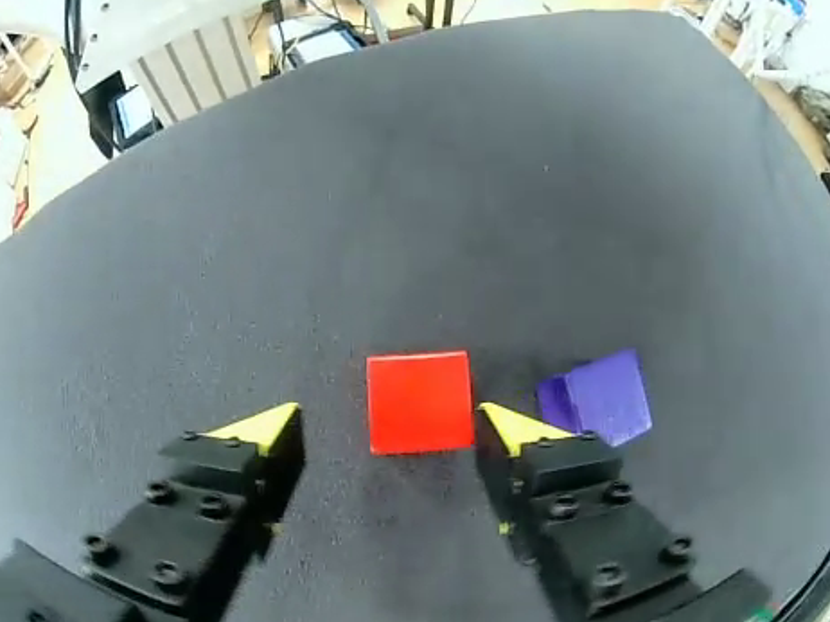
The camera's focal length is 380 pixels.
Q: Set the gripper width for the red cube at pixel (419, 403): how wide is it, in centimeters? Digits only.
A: 3.1
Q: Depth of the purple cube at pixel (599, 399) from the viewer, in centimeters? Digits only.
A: 10.6
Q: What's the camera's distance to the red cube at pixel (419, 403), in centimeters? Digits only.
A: 10.6
